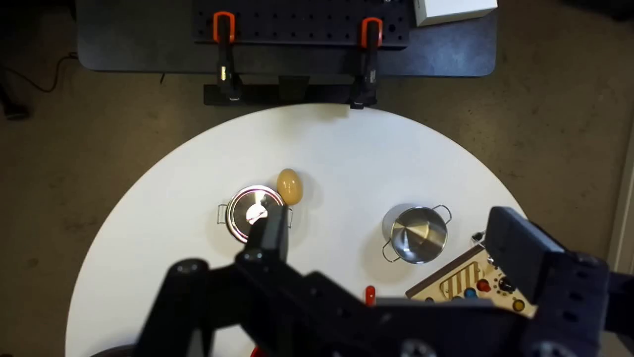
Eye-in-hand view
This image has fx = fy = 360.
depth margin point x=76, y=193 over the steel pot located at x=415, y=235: 87 centimeters
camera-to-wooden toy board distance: 66 centimeters
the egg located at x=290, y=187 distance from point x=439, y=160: 28 centimeters
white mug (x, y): not visible
